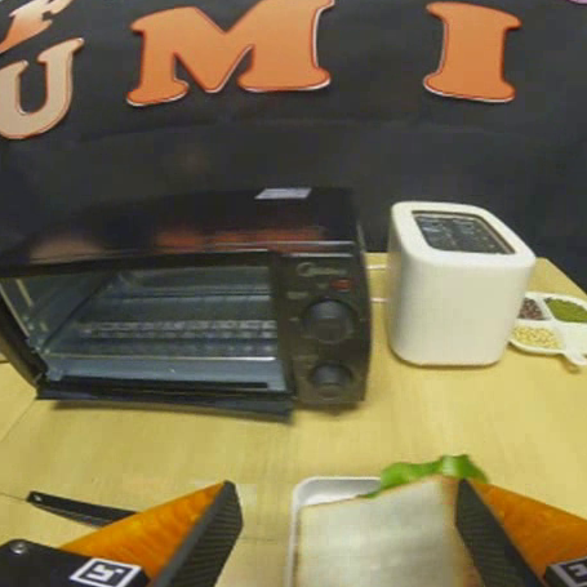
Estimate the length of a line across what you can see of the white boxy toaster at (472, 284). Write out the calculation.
Actual size ≈ 12.3 cm
Edges: (393, 281), (527, 287)
Size in pixels = √((527 - 393)² + (287 - 281)²) = 134 px
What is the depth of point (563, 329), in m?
0.47
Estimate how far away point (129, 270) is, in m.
0.27
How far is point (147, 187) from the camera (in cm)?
70.6
